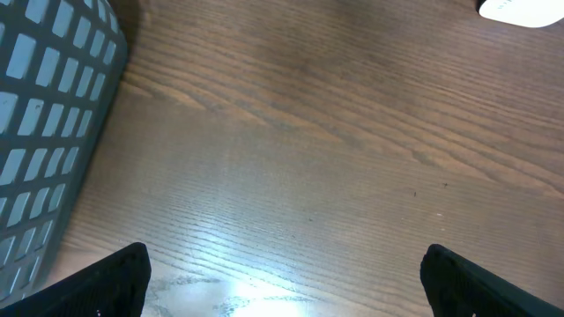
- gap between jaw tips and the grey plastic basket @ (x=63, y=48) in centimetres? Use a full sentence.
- Distance from the claw tips to the grey plastic basket @ (x=63, y=48) is estimated at 22.1cm.
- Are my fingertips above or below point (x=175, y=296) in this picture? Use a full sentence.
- The fingertips appear above point (x=175, y=296) in the picture.
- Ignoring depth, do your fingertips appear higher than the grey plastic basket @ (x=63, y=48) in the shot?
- No.
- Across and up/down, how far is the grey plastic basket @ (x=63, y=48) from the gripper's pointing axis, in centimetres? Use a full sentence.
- To center the grey plastic basket @ (x=63, y=48) on the tool axis, the gripper moves 15.7cm left and 5.4cm up.
